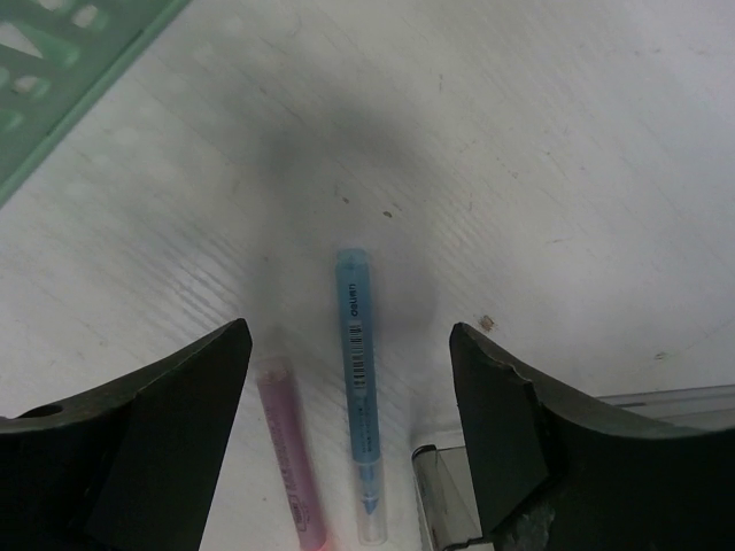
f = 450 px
(1) From the gripper's fingertips, is the slim pink highlighter pen at pixel (277, 387) farther than 3 inches away in a straight line?
A) No
B) Yes
Solution: A
(2) Relative to where the slim pink highlighter pen at pixel (277, 387) is in the frame, is the blue pen at pixel (353, 274) up or down?
A) up
B) down
Solution: A
